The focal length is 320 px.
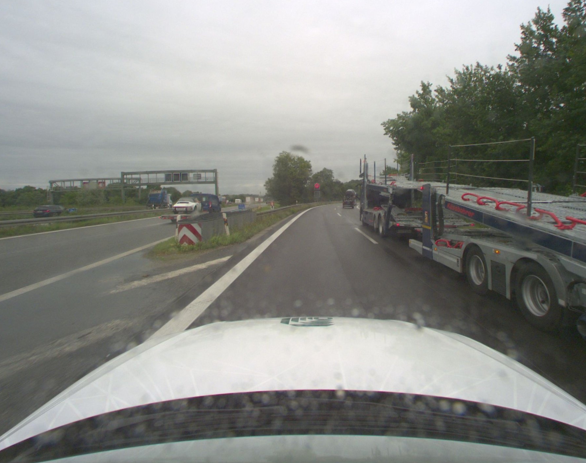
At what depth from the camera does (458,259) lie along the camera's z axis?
18.8 feet

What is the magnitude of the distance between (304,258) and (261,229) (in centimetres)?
727

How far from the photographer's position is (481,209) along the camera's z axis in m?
4.84

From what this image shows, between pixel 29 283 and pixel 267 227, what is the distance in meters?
11.1

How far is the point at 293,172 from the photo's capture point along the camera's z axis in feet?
167

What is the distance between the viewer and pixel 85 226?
22.0 meters

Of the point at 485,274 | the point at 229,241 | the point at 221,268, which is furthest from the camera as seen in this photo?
the point at 229,241

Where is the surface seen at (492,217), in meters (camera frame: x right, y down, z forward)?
(2.89, -0.20, 4.51)

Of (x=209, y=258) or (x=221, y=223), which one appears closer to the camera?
(x=209, y=258)

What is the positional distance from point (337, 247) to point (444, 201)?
4.51 meters

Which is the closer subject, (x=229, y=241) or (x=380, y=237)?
(x=229, y=241)

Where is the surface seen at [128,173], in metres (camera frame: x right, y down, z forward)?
(-36.69, -12.86, 71.13)

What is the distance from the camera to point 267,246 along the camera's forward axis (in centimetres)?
1045

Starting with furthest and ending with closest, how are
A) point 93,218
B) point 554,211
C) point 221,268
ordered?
1. point 93,218
2. point 221,268
3. point 554,211

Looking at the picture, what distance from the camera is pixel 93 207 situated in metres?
54.9

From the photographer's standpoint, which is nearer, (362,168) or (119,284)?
(119,284)

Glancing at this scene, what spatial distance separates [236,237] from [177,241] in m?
2.15

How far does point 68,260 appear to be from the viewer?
905 cm

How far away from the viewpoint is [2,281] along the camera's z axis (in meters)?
6.75

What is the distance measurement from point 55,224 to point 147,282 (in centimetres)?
1896

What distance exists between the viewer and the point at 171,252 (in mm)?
9522

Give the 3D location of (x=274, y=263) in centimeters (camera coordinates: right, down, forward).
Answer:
(-43, 72, 778)

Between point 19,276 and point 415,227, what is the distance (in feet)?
32.0
